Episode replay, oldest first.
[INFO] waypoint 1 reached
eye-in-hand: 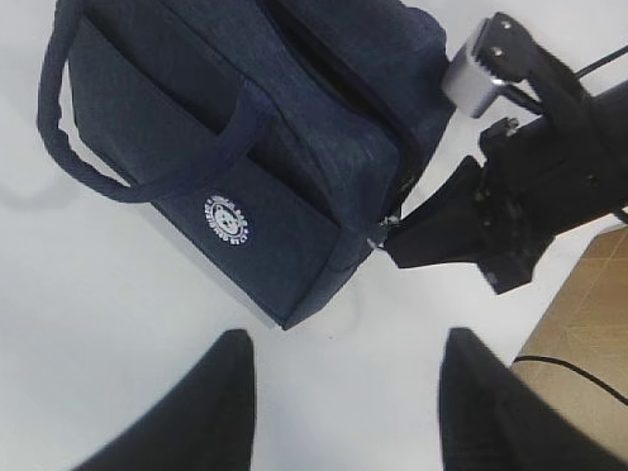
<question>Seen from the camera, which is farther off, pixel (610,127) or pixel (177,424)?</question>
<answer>Pixel (610,127).</answer>
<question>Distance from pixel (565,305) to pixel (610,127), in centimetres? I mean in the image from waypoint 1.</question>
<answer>105.2 centimeters.</answer>
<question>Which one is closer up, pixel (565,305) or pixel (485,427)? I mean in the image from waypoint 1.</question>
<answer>Pixel (485,427).</answer>
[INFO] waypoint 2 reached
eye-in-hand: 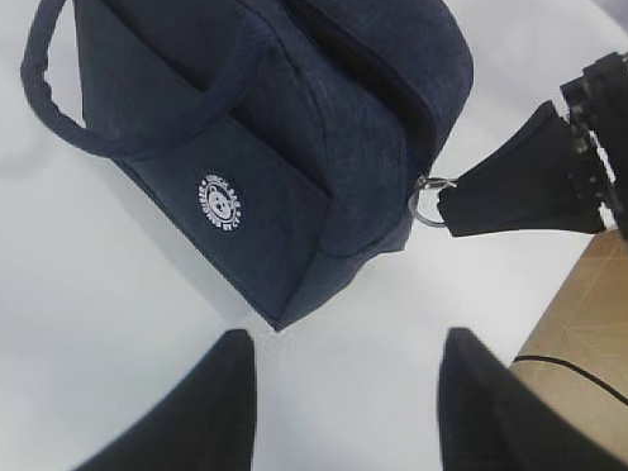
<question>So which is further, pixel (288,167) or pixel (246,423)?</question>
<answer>Pixel (288,167).</answer>
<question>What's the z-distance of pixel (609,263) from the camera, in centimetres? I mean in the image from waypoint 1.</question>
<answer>126.9 centimeters.</answer>
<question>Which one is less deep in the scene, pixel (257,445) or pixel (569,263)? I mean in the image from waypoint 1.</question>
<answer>Pixel (257,445).</answer>
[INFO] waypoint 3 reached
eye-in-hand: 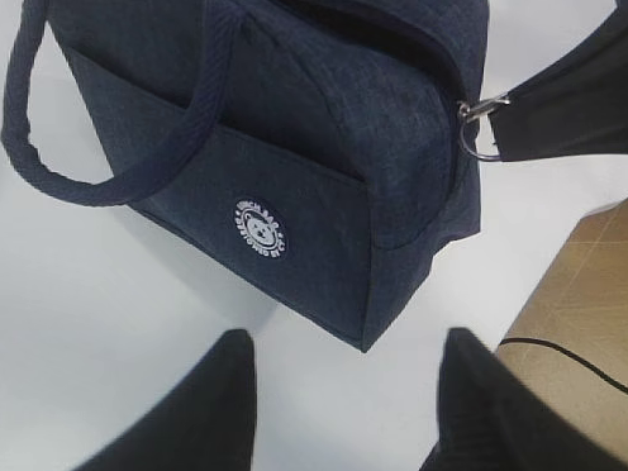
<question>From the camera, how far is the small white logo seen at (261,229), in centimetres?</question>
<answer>28.6 centimeters.</answer>
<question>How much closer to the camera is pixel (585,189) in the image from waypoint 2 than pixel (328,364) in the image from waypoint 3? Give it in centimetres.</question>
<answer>17.2 centimeters.</answer>
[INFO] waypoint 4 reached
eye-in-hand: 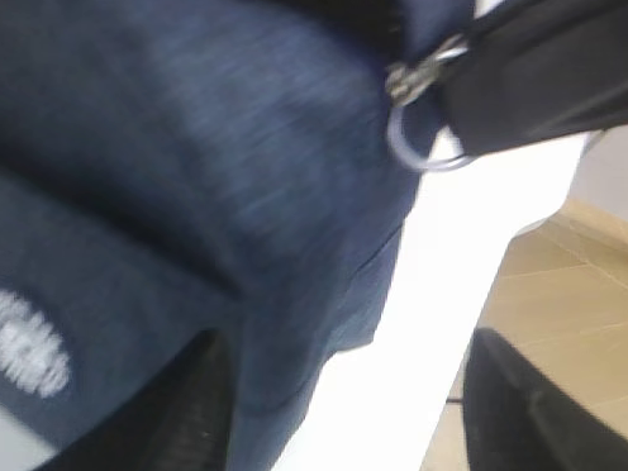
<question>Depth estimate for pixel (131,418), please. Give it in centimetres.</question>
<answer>8.7 centimeters.</answer>
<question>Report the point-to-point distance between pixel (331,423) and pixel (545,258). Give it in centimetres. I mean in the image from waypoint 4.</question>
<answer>110.2 centimeters.</answer>
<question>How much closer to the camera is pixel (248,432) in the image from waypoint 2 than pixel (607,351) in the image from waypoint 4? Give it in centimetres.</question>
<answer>110.5 centimeters.</answer>
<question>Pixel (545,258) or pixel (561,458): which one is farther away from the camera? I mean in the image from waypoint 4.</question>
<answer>Pixel (545,258).</answer>
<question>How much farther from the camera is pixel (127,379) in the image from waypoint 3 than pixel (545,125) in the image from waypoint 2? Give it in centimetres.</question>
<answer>14.5 centimeters.</answer>
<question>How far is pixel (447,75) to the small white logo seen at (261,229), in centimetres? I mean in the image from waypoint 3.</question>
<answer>10.9 centimeters.</answer>
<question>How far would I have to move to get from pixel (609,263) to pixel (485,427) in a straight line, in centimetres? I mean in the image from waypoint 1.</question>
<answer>131.3 centimeters.</answer>
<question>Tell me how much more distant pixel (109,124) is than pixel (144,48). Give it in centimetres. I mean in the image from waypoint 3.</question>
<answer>5.6 centimeters.</answer>
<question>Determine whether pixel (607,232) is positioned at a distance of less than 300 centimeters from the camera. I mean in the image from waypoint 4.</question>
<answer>Yes.</answer>
